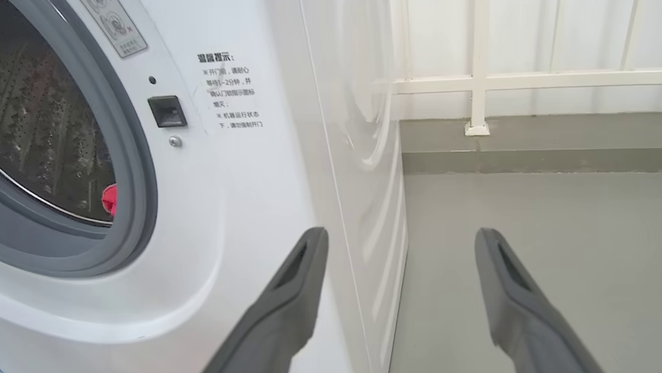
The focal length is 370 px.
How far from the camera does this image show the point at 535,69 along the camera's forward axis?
1.137 metres

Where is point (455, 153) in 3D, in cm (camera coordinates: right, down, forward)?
(37.2, -10.1, 109.2)

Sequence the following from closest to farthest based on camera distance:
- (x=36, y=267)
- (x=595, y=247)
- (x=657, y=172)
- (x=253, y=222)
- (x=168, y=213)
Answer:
(x=253, y=222) → (x=168, y=213) → (x=36, y=267) → (x=595, y=247) → (x=657, y=172)

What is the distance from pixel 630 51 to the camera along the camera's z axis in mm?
955

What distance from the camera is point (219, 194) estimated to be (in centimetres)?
29.7

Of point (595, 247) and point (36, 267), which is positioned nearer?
point (36, 267)

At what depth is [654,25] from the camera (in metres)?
0.966

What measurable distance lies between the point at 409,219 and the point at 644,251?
53.5 centimetres

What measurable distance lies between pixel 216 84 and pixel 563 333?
9.17 inches

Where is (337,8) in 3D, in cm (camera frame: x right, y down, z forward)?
(0.6, -15.2, 33.2)

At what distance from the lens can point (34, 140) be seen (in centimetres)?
65.1

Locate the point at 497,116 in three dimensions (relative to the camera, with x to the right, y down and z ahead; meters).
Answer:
(0.590, -0.250, 1.271)

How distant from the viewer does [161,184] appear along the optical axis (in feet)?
1.077

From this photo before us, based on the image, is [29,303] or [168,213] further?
[29,303]

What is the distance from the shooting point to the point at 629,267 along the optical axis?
0.663 m

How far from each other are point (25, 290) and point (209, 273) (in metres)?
0.274

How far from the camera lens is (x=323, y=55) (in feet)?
0.975

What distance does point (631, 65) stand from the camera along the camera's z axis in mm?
982

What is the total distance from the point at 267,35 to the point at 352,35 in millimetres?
186

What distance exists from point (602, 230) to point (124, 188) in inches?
36.00

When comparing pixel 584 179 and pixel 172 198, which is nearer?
pixel 172 198

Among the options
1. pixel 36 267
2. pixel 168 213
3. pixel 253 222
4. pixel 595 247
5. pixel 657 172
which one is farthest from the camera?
pixel 657 172

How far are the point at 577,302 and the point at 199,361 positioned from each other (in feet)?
2.074
